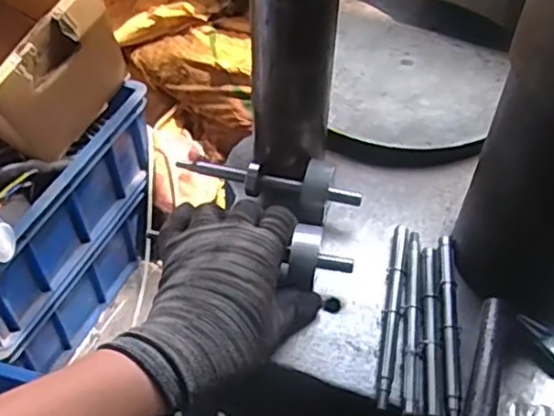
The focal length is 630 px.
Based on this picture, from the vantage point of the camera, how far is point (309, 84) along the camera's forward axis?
19.95 inches

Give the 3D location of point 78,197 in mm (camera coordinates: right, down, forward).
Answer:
(-275, -15, 873)

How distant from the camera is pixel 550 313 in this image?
0.480m

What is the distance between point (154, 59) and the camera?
1.070m

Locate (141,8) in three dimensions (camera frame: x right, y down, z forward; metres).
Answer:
(-0.229, -0.336, 1.081)

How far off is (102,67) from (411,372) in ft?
2.001

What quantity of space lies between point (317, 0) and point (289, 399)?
56.3 cm

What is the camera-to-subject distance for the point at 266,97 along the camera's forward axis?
1.685 feet

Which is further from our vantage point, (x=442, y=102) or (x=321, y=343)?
(x=442, y=102)

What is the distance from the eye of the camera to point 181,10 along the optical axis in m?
1.066

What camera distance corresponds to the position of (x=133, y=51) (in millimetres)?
1087

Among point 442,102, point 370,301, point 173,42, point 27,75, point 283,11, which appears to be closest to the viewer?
point 283,11

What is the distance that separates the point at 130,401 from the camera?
352 millimetres

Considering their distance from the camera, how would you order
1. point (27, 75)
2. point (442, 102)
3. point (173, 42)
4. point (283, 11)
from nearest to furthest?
point (283, 11), point (442, 102), point (27, 75), point (173, 42)

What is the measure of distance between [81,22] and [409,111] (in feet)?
1.359

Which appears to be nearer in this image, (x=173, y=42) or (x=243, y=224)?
(x=243, y=224)

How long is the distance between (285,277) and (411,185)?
182mm

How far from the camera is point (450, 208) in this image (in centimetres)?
56.6

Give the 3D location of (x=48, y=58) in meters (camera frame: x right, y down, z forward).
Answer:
(-0.278, -0.182, 0.772)

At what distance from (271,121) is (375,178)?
12.2cm

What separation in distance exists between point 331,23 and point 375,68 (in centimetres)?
21.2

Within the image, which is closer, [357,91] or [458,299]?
[458,299]

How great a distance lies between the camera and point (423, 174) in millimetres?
598
